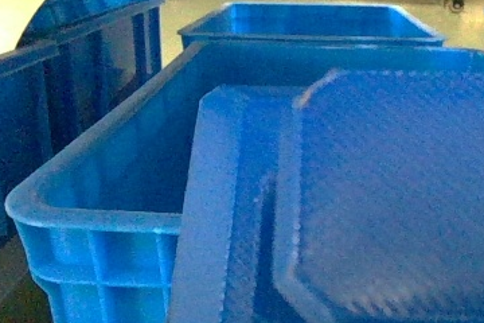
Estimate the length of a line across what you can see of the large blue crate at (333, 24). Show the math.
Actual size ≈ 32.8 cm
Endpoints: (187, 25), (424, 24)
Size in the image = √((424 - 187)² + (25 - 24)²) = 237 px
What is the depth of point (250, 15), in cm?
101.9
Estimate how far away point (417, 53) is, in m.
0.609
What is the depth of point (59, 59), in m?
0.596
